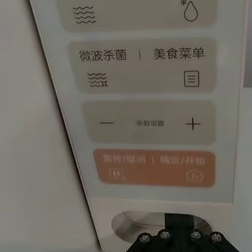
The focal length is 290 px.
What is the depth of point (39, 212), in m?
0.172
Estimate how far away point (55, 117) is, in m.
0.132
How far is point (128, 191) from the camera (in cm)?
15.0
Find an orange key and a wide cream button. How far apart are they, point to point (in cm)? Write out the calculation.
Orange key: at (153, 168), depth ≈ 13.9 cm
Wide cream button: at (129, 225), depth ≈ 16.6 cm
Difference across the image ≈ 4.1 cm
Depth difference = 16.6 - 13.9 = 2.7 cm
Distance = √(difference across the image² + depth difference²) = √(4.1² + 2.7²) = 4.9 cm
